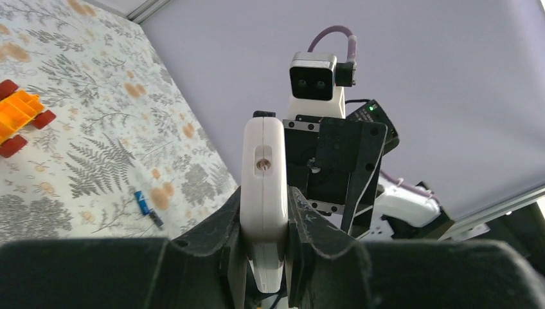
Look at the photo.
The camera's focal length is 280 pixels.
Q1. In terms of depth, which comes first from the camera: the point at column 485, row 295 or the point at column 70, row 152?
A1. point at column 485, row 295

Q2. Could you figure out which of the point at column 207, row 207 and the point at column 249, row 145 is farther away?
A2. point at column 207, row 207

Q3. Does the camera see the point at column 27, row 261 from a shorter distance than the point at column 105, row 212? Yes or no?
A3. yes

